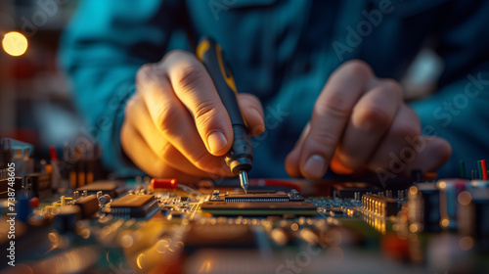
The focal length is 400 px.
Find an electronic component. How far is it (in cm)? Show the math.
Pixel: (258, 208)
Opposite edges: (201, 207), (315, 208)
Size in pixels = √((315 - 201)² + (208 - 207)²) = 114 px
Physical size ≈ 6.3 cm
Depth = focal length × physical size / size in pixels = 400 × 6.3 / 114 = 22.1 cm
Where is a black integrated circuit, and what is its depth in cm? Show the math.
Pixel: (259, 205)
Opposite edges: (201, 205), (316, 207)
Size in pixels = √((316 - 201)² + (207 - 205)²) = 115 px
Physical size ≈ 6.5 cm
Depth = focal length × physical size / size in pixels = 400 × 6.5 / 115 = 22.6 cm
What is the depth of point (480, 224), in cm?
18.1
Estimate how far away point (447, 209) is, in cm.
19.5
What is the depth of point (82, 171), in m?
0.315
